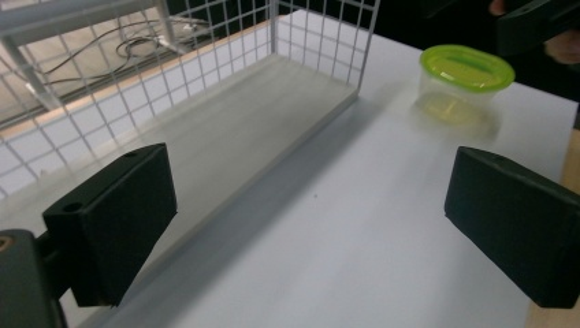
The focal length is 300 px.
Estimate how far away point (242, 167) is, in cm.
29.2
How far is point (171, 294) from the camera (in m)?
0.221
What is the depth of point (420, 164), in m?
0.326
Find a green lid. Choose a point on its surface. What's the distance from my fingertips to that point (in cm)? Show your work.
Where the fingertips would meet: at (316, 169), depth ≈ 11.2 cm
Green lid: at (464, 66), depth ≈ 37.9 cm
Forward = object depth − fingertip depth = 37.9 − 11.2 = 26.7 cm
Right of the fingertips ≈ 21.4 cm
Down from the fingertips ≈ -12.8 cm
Total distance = √(forward² + right² + down²) = √(26.7² + 21.4² + (-12.8)²) = 36.5 cm
